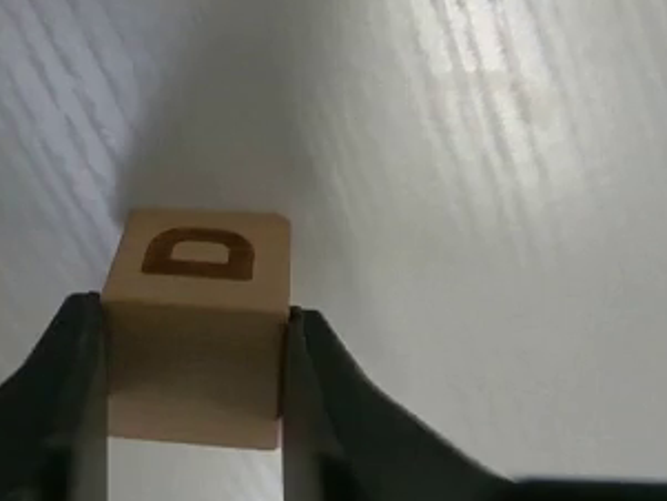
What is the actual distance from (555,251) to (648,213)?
17mm

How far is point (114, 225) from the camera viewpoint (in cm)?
15.8

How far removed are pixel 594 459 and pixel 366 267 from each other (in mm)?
69

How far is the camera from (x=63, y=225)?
0.158 metres

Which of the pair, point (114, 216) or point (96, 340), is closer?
point (96, 340)

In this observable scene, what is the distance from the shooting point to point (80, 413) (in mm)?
96

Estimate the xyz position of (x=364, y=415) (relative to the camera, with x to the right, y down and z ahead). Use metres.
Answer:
(0.003, 0.018, 0.097)

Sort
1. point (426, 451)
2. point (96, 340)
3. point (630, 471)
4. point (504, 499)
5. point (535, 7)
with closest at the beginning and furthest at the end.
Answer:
point (504, 499), point (426, 451), point (96, 340), point (535, 7), point (630, 471)

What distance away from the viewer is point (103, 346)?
125 mm

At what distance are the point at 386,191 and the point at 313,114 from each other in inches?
0.79

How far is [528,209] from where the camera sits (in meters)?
0.161

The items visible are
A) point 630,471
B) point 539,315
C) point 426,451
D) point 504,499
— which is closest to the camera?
point 504,499

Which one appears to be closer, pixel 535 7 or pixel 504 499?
pixel 504 499

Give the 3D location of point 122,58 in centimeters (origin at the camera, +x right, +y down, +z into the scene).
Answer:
(-3.5, -3.2, 14.2)

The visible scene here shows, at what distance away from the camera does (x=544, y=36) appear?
145 mm

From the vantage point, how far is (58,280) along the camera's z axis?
0.164 m

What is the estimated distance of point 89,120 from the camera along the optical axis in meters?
0.147

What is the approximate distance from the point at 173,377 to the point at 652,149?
0.090 meters

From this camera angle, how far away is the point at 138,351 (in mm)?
114

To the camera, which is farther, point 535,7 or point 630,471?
point 630,471

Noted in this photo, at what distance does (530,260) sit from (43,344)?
92 mm

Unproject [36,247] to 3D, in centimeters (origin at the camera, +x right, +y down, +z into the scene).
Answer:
(-5.6, -0.1, 16.0)

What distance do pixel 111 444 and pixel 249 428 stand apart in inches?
2.20
